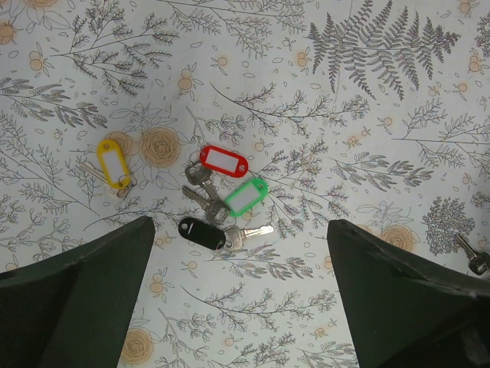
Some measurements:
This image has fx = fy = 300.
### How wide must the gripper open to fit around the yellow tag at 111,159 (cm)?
2.3cm

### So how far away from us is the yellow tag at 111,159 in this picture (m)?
0.282m

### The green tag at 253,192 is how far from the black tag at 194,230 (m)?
0.068m

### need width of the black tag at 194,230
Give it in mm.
21mm

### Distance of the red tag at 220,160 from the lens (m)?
0.290m

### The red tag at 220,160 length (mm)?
48mm

